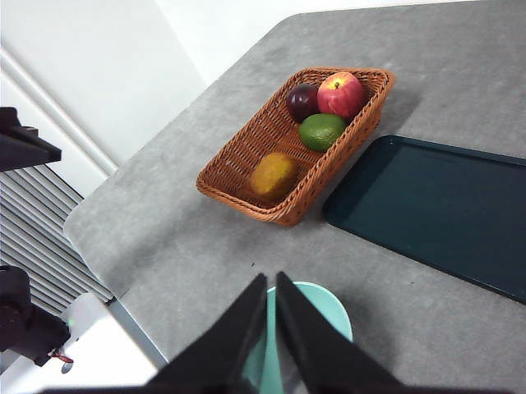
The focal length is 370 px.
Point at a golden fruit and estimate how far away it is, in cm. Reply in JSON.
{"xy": [274, 175], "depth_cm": 49.6}
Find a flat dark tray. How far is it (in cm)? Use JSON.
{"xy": [435, 205], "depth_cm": 42.4}
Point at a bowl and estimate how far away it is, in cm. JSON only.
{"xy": [337, 312], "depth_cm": 34.2}
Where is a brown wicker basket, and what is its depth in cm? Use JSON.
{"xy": [247, 148], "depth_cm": 59.6}
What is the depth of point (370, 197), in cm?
47.2
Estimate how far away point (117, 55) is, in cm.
136.5
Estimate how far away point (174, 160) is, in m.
0.75
